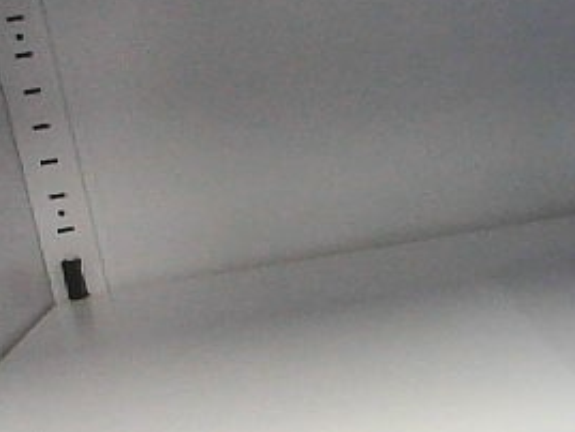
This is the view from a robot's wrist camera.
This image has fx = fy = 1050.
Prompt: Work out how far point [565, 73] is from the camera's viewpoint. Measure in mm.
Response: Approximately 601 mm.

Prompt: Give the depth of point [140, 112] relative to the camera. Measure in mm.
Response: Looks like 607 mm.

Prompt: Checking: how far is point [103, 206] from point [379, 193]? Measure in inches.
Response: My estimate is 6.2 in.

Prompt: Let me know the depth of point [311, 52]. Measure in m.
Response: It's about 0.601 m away.

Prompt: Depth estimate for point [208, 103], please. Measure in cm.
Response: Its depth is about 60.6 cm.

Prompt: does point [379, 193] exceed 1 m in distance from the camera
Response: No

